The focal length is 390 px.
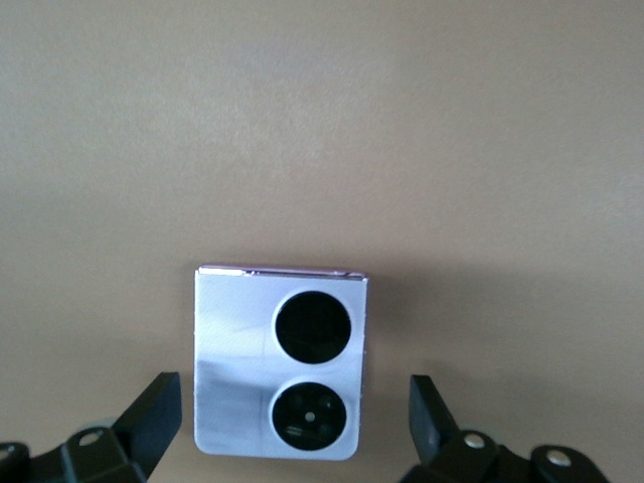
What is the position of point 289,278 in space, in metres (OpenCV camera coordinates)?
(-0.015, 0.015, 0.166)

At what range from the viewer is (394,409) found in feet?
0.615

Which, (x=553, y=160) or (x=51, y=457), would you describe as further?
(x=553, y=160)

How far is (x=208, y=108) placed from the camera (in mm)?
176

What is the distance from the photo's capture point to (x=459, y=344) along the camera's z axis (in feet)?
0.605

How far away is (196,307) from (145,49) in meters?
0.118

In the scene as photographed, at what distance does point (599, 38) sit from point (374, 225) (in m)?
0.129

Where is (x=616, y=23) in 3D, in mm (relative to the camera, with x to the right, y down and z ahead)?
(129, -97, 171)

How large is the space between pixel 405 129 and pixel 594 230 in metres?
0.100

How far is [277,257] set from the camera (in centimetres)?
18.2

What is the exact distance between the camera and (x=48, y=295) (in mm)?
185

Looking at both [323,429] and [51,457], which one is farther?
[323,429]

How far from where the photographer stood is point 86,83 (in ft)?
0.579

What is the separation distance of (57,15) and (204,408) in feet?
0.620

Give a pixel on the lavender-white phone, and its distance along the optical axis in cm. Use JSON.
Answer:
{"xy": [280, 362], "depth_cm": 16.9}

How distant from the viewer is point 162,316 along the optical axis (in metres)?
0.185

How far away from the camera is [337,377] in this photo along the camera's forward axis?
0.170m
